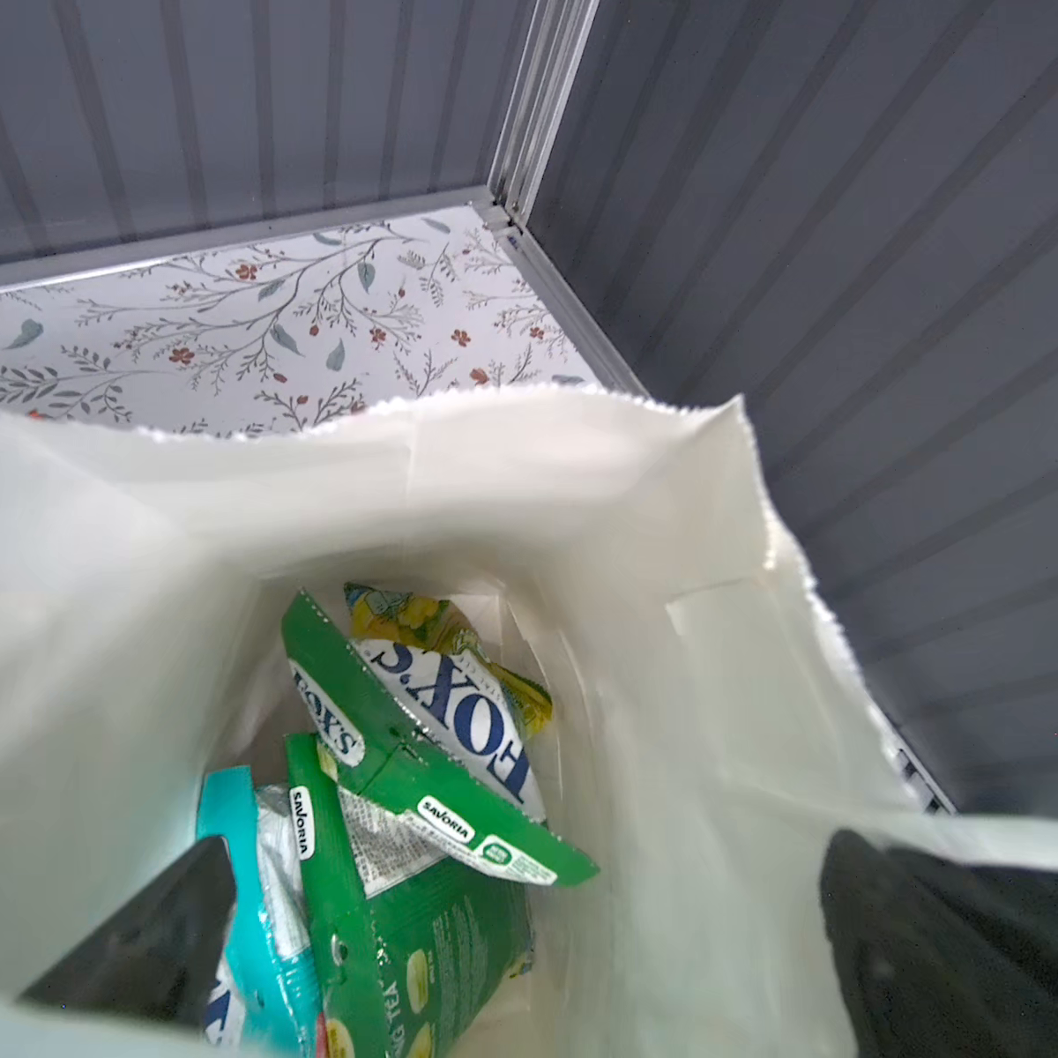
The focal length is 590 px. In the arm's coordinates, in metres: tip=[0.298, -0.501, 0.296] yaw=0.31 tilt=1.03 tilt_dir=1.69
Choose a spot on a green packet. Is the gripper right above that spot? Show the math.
Green packet: pixel (420, 915)
Where the gripper would land: (390, 896)
Error right in the picture ~ 0.013 m
Error up in the picture ~ -0.005 m
Picture right, in the arm's axes = (cos(yaw), sin(yaw)) = (cos(0.31), sin(0.31)) = (0.952, 0.305)
Picture up, in the arm's axes = (-sin(yaw), cos(yaw)) = (-0.305, 0.952)
Move = error right * picture right + error up * picture up = 0.013 * (0.952, 0.305) + (-0.005) * (-0.305, 0.952) = (0.014, -0.001) m
Goal = tip + move = (0.298, -0.501) + (0.014, -0.001) = (0.312, -0.502) m
Length of the move = sqrt(0.014**2 + (-0.001)**2) = 0.014 m
Lined up (within 0.02 m)? 0.014 < 0.02, so yes
